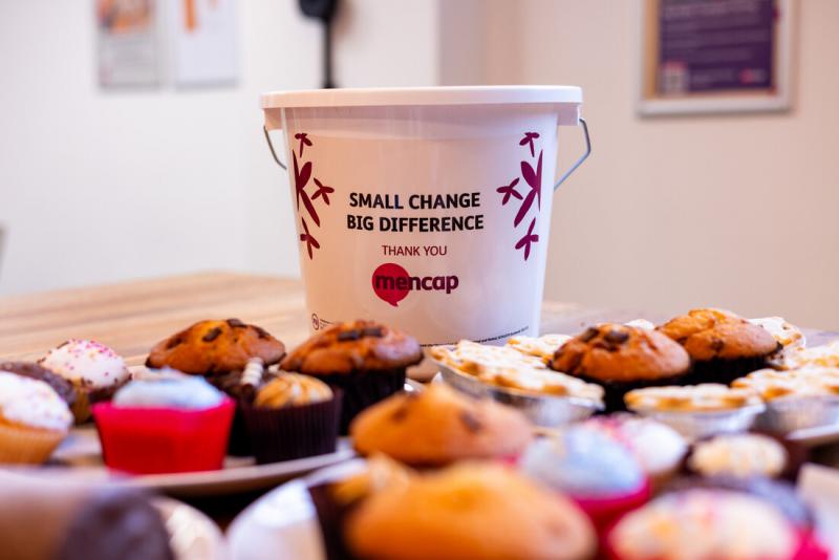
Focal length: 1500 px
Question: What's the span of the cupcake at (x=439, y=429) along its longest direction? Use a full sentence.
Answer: The longest side of the cupcake at (x=439, y=429) is approximately 8.5 cm.

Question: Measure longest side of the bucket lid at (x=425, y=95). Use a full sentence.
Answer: Judging from the image, the bucket lid at (x=425, y=95) is about 20.1 cm long.

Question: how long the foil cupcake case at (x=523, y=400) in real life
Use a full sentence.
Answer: The maximum extent of the foil cupcake case at (x=523, y=400) is roughly 8.7 cm.

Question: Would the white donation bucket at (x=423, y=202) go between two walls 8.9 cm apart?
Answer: no

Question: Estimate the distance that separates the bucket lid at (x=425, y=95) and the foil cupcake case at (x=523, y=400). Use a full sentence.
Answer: The bucket lid at (x=425, y=95) and the foil cupcake case at (x=523, y=400) are 22.0 cm apart.

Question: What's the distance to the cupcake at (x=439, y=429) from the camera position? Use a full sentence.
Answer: The z-distance from the camera to the cupcake at (x=439, y=429) is 70.0 cm.

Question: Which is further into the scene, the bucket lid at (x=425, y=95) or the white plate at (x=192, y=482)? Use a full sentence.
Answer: Seen from the camera, of the bucket lid at (x=425, y=95) and the white plate at (x=192, y=482) the further one is the bucket lid.

